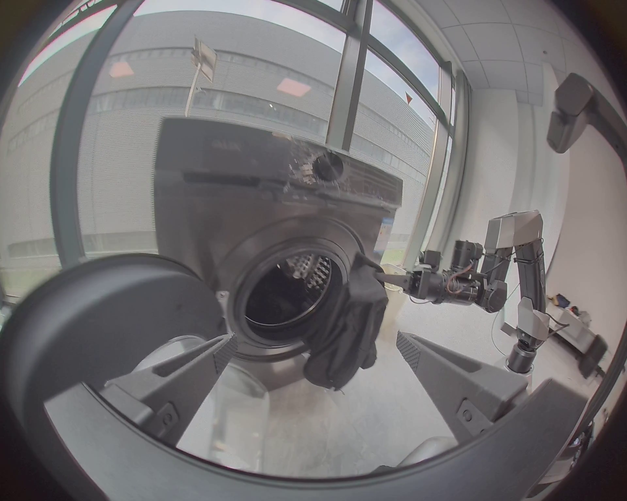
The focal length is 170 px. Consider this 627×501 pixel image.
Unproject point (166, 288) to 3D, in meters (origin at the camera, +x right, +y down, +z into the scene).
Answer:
(-0.132, 0.035, 0.122)

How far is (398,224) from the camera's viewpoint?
171.5cm

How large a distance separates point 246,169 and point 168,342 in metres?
0.246

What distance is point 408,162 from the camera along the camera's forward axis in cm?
142.9

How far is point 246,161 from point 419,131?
1.973m

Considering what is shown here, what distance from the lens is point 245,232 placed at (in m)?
0.285

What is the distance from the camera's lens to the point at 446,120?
54.59 inches

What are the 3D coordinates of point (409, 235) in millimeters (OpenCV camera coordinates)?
(1233, -182, 1982)

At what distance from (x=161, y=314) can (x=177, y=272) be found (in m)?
0.045

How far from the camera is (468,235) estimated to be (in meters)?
1.694

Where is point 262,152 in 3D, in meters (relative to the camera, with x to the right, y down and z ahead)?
(-0.080, -0.156, 0.242)

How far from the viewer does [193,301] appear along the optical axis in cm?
17.1

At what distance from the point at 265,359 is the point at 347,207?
48.2 centimetres

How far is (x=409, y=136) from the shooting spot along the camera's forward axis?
129.7 centimetres

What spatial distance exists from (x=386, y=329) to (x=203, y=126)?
4.150 ft

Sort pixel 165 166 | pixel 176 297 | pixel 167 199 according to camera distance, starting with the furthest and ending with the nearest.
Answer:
1. pixel 167 199
2. pixel 165 166
3. pixel 176 297

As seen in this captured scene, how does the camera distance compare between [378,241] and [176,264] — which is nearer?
[176,264]

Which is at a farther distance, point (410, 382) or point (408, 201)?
point (408, 201)

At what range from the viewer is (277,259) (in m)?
0.341

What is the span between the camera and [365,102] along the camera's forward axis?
93.0 cm

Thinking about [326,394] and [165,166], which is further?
[326,394]

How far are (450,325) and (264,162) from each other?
5.487 ft

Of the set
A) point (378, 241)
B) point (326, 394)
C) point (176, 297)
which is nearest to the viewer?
point (176, 297)
